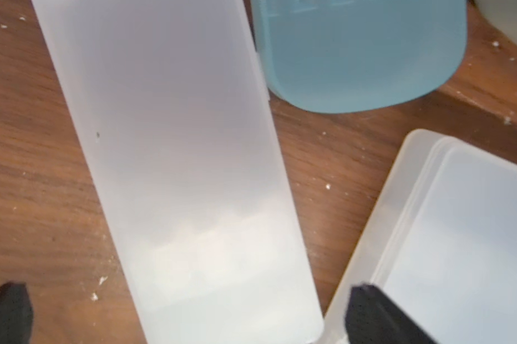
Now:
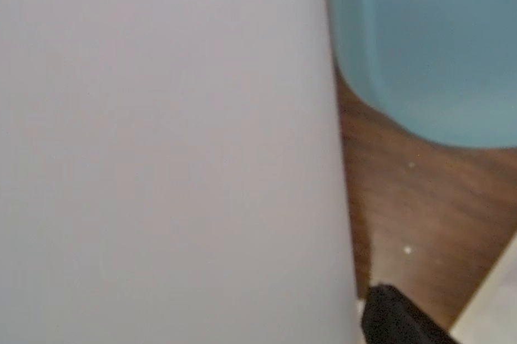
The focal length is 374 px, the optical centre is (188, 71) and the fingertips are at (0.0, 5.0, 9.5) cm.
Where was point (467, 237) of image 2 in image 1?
[361, 177]
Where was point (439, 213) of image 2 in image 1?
[343, 162]
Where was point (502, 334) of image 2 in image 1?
[382, 231]
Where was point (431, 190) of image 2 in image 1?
[337, 149]
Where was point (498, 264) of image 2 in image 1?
[380, 194]
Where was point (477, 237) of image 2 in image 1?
[366, 177]
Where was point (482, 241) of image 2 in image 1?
[370, 179]
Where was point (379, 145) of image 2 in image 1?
[304, 122]
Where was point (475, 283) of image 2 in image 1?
[369, 208]
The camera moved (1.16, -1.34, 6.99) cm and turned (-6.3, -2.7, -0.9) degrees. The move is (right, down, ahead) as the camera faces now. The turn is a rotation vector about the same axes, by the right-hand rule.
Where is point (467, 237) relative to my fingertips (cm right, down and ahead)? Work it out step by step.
Same point in image 1: (361, 177)
Lens distortion: small
With the camera's turn undone = (361, 177) rotated by (6.3, 2.7, 0.9) degrees = (377, 138)
Shift in y = 138 − 237 = -99 px
Pixels from centre = 138 − 71 = 67 px
Depth = (focal length × move down − pixels from centre × move ahead) ÷ shift = (374 × (-1.34) − 67 × 6.99) ÷ (-99) = (-501.16 − 468.33) ÷ (-99) = -969.49 ÷ (-99) = 9.8 cm
Right of the camera ≈ 7.3 cm
Down from the camera ≈ 4.1 cm
Offset = (right, down, depth) − fingertips = (7.3, 4.1, 9.8) − (0.0, 5.0, 9.5) = (7.3, -0.9, 0.3) cm
Between the fingers? no
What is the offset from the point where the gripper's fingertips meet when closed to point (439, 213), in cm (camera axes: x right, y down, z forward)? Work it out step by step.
Same point in image 1: (343, 162)
Lens distortion: small
With the camera's turn undone = (343, 162) rotated by (6.3, 2.7, 0.9) degrees = (359, 123)
Shift in y = 123 − 213 = -90 px
Pixels from centre = 123 − 71 = 52 px
Depth = (focal length × move down − pixels from centre × move ahead) ÷ shift = (374 × (-1.34) − 52 × 6.99) ÷ (-90) = (-501.16 − 363.48) ÷ (-90) = -864.64 ÷ (-90) = 9.6 cm
Right of the camera ≈ 6.5 cm
Down from the camera ≈ 3.4 cm
Offset = (right, down, depth) − fingertips = (6.5, 3.4, 9.6) − (0.0, 5.0, 9.5) = (6.5, -1.6, 0.1) cm
Between the fingers? no
